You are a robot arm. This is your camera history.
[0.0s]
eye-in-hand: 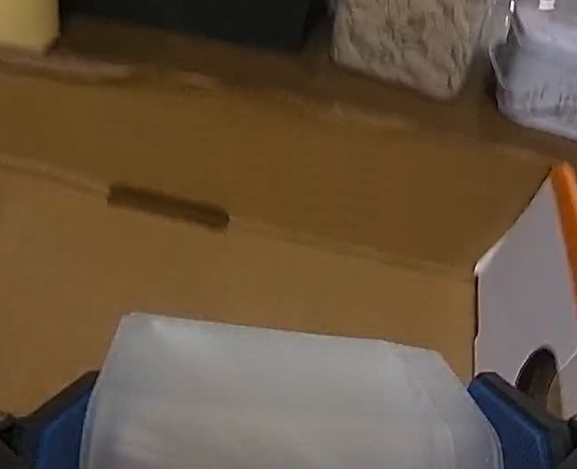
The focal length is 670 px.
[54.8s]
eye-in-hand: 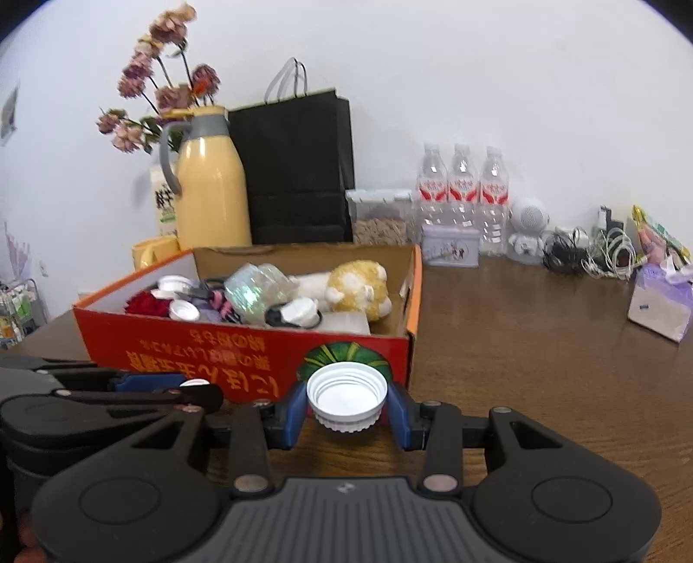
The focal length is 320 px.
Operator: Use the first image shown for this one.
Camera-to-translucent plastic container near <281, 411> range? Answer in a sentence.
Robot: Looking through the camera, the translucent plastic container near <281, 411> is about 0.111 m away.
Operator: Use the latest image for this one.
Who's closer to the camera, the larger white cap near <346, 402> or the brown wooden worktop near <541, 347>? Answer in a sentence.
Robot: Between the larger white cap near <346, 402> and the brown wooden worktop near <541, 347>, the one that comes first in depth is the larger white cap.
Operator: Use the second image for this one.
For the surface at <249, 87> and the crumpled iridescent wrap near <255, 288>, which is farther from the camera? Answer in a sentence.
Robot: Out of the surface at <249, 87> and the crumpled iridescent wrap near <255, 288>, the one further from the camera is the surface at <249, 87>.
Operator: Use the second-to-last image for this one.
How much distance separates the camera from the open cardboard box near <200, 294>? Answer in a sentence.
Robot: The range from the camera to the open cardboard box near <200, 294> is 0.269 m.
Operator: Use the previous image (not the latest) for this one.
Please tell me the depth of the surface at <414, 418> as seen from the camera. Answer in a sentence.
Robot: Along the camera's viewing axis, the surface at <414, 418> is 0.112 m out.
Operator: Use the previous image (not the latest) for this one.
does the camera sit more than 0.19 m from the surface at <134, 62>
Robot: Yes
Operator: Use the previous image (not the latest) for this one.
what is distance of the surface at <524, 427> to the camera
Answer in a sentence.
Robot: Seen from the camera, the surface at <524, 427> lies at a depth of 0.104 m.
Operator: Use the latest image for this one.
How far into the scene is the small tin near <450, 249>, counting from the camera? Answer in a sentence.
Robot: From where the picture was taken, the small tin near <450, 249> is about 0.537 m away.
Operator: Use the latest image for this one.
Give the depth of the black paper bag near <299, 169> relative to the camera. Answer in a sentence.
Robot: The black paper bag near <299, 169> appears at a camera distance of 0.566 m.
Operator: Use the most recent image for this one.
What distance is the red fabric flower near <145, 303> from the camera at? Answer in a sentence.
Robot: The picture puts the red fabric flower near <145, 303> at a depth of 0.263 m.
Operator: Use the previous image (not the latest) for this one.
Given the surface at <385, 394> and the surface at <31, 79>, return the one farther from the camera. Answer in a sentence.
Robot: Measured from the camera, the farther of the surface at <385, 394> and the surface at <31, 79> is the surface at <31, 79>.
